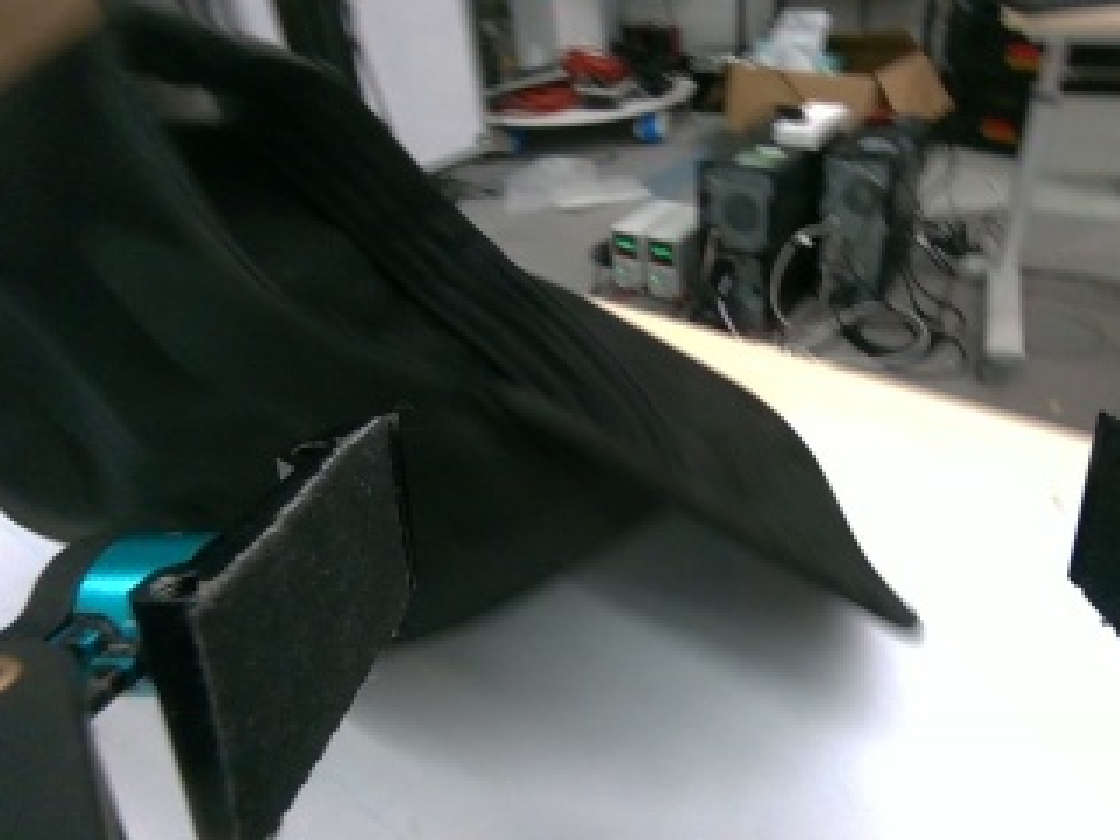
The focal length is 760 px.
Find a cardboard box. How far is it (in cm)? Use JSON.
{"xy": [887, 78], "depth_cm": 230.6}
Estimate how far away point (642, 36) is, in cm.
304.2
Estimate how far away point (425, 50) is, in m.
2.34
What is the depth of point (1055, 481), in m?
0.28
